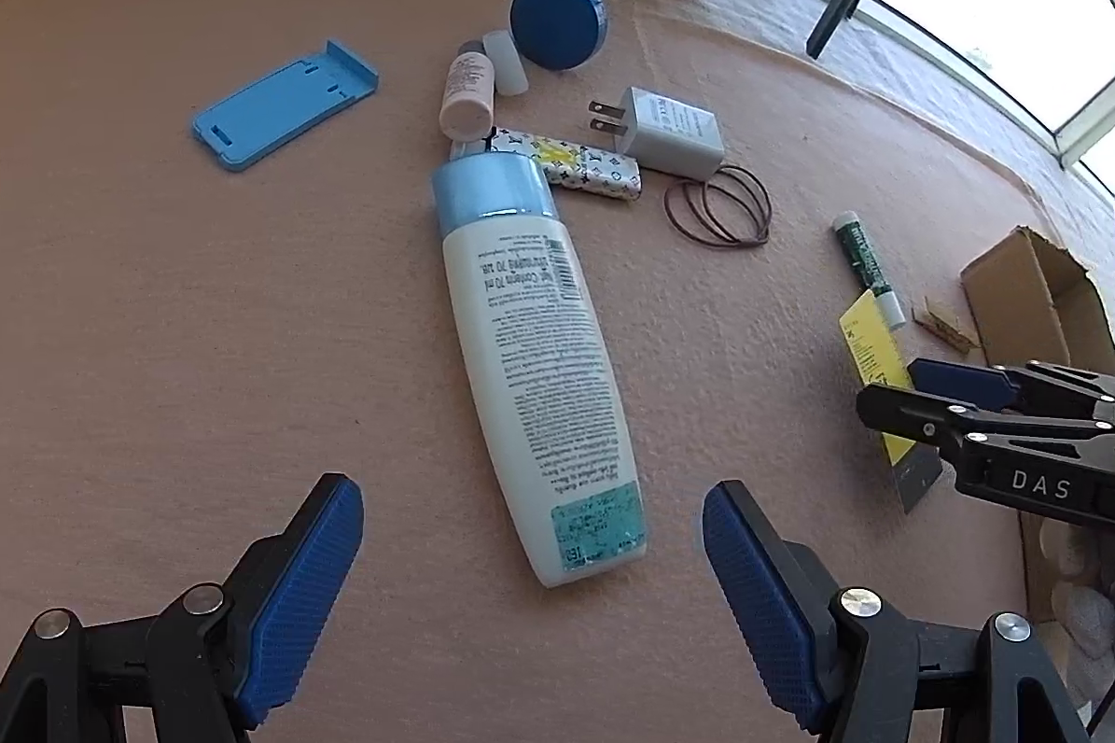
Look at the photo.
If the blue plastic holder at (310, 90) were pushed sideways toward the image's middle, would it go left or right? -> Right.
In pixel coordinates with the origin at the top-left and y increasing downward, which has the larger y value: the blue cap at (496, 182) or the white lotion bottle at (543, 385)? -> The white lotion bottle.
